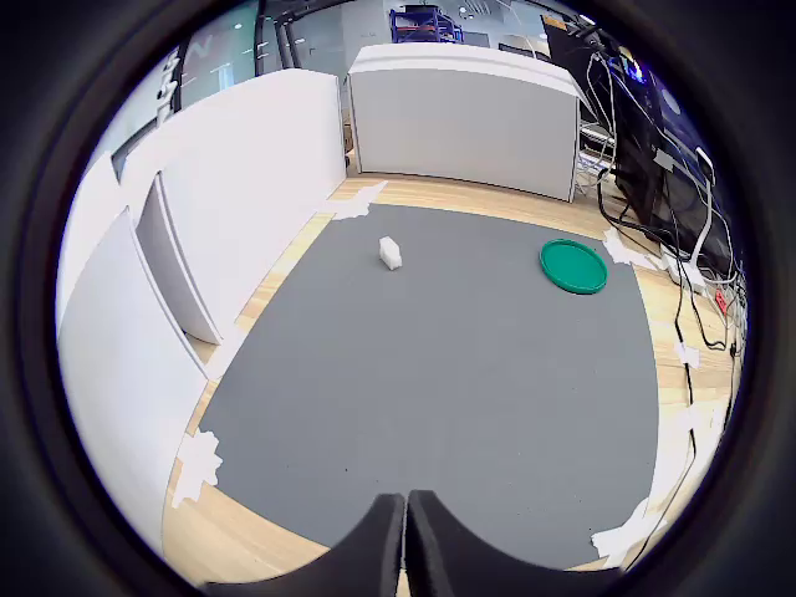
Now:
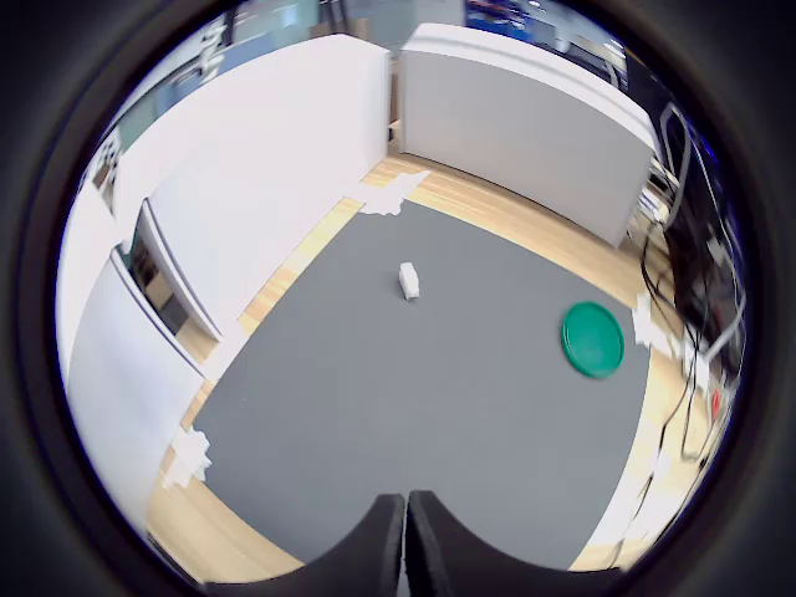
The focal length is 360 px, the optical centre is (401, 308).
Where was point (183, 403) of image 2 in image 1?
[188, 404]
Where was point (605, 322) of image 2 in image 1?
[580, 252]
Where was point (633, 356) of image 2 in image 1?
[617, 272]
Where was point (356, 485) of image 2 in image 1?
[387, 439]
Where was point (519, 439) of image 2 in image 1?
[538, 356]
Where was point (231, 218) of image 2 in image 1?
[225, 213]
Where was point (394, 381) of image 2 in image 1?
[400, 333]
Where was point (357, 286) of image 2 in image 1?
[345, 271]
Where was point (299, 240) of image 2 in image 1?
[283, 250]
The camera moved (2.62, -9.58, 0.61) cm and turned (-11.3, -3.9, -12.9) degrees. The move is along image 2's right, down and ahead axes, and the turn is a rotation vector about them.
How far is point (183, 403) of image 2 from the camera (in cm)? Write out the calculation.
Match in image 1: (188, 404)
Lens distortion: too large to triangulate
Depth by eye ≈ 25.0 cm
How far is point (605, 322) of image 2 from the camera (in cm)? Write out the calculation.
Match in image 1: (580, 252)
Lens distortion: too large to triangulate
Depth by eye ≈ 31.9 cm
